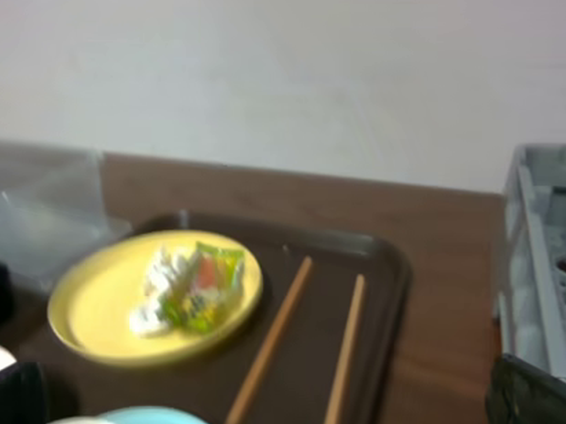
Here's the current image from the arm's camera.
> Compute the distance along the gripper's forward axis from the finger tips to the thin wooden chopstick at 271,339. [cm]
21.3 centimeters
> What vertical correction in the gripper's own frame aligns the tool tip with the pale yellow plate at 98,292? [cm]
15.5 centimeters down
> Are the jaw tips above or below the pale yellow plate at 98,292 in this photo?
below
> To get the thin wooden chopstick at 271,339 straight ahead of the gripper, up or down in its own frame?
down
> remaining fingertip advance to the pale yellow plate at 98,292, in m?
0.288 meters
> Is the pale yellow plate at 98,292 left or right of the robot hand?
left
